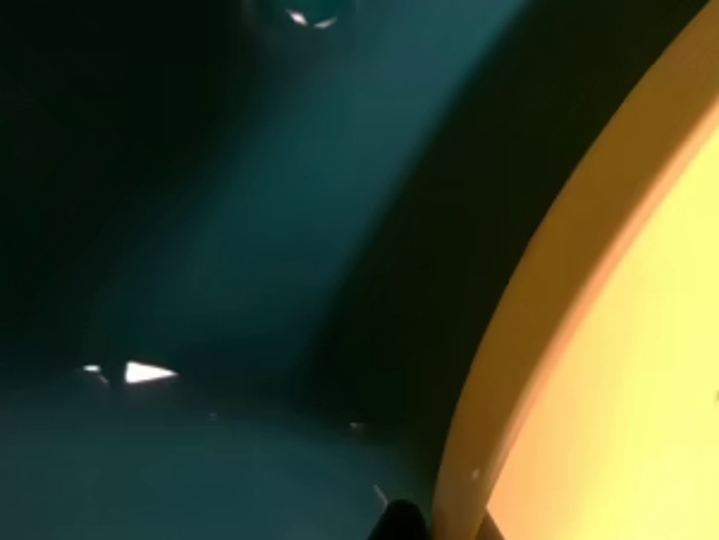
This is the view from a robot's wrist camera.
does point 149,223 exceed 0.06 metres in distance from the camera Yes.
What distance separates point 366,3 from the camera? 0.077 metres, roughly.
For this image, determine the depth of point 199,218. That's 0.085 metres.
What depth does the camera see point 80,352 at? That's 0.089 metres.
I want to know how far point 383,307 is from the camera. That's 0.096 metres.
